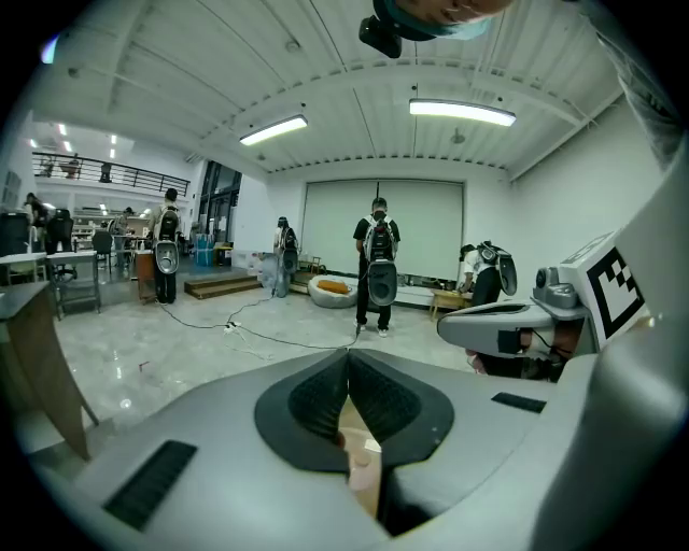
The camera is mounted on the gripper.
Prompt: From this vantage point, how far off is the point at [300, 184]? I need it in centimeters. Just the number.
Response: 365

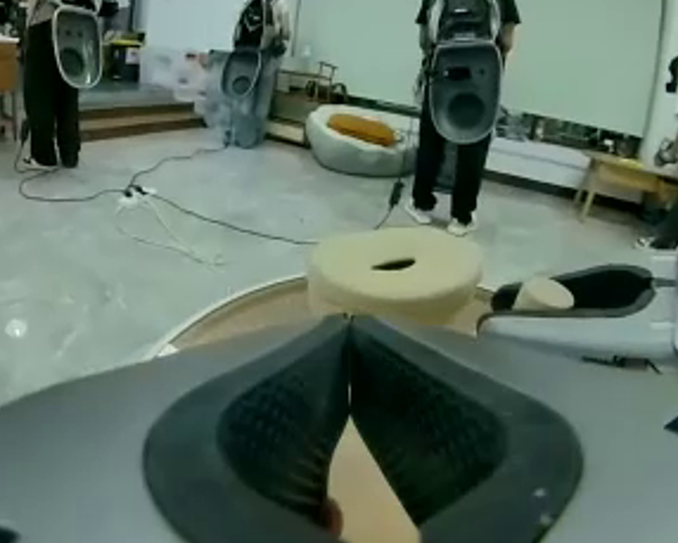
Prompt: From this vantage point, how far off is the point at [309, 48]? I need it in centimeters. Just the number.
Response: 332

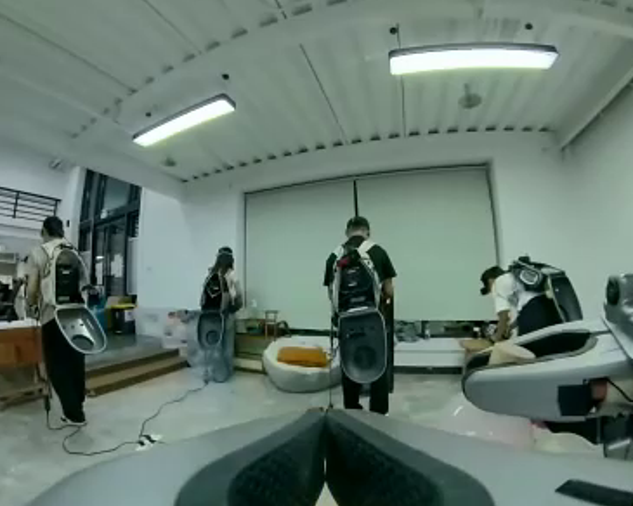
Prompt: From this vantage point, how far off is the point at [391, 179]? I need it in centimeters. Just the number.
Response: 350

